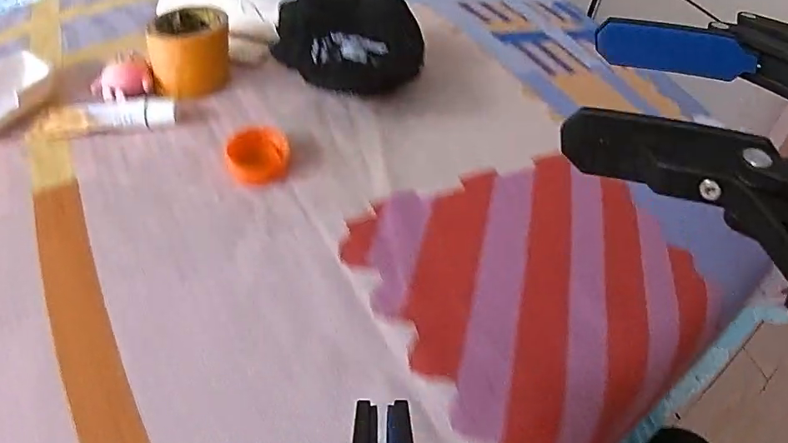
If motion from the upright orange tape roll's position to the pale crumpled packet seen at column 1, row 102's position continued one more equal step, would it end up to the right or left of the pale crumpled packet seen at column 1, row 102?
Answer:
left
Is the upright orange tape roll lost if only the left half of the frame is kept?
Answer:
no
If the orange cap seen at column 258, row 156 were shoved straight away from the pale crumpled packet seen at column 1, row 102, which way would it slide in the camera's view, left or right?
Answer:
right
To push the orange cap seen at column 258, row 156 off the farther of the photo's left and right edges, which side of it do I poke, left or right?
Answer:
left
